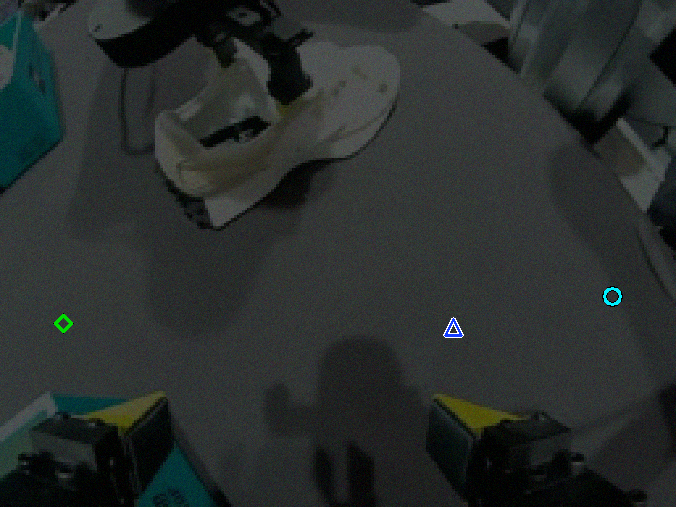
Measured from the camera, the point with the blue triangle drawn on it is twelve inches away.
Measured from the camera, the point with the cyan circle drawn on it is thirteen inches away.
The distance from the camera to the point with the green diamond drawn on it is twelve inches.
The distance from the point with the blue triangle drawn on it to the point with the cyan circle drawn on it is eight inches.
